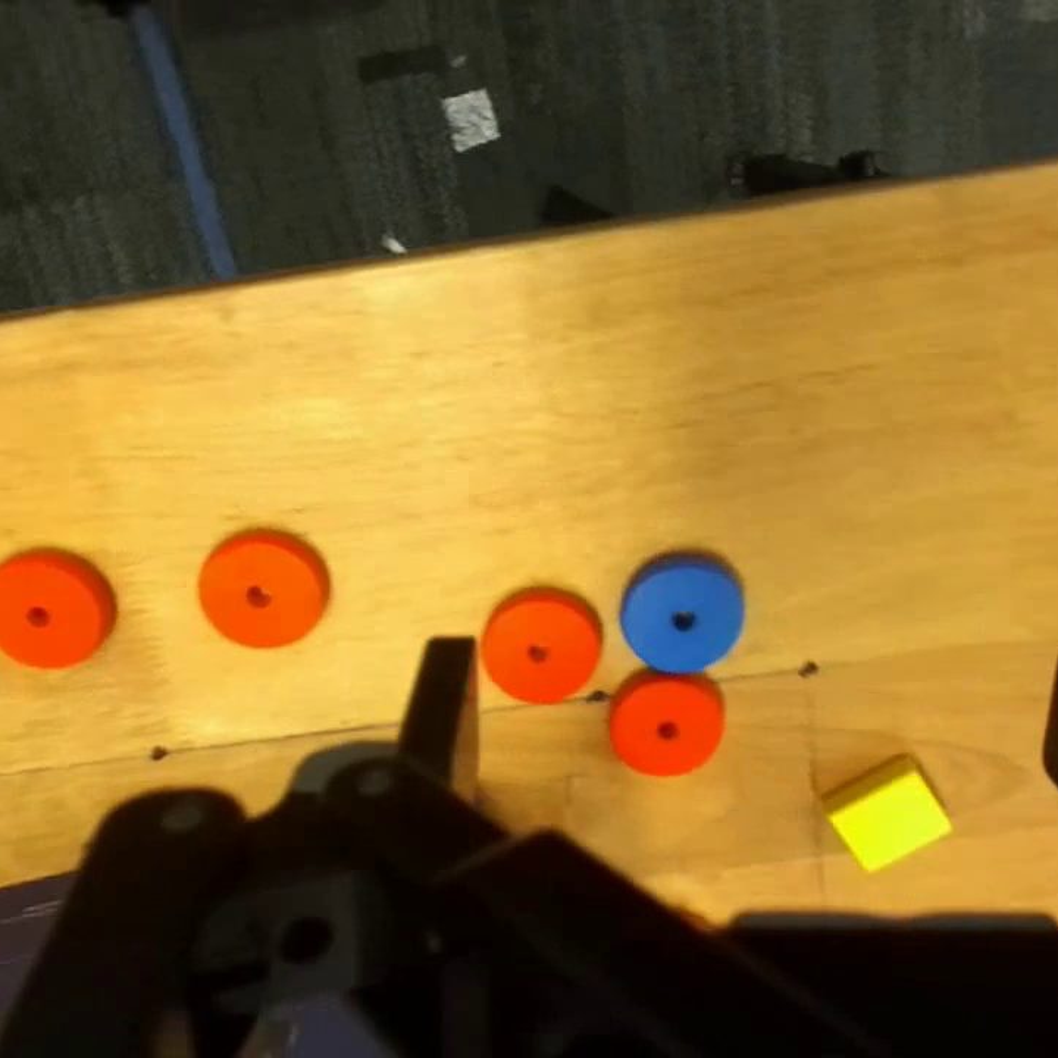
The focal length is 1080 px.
Using only one horizontal arrow key, which one, right or left, walks a crosshair from the yellow square onto the blue disc?
a. left b. right
a
Once the picture is rotated 180 degrees, which would have the larger top-origin y pixel value, the yellow square or the blue disc?
a. the yellow square b. the blue disc
b
Suppose the yellow square gets flicked horizontally so it crosses the whole picture before leaving. Does it go left or right?
a. left b. right
a
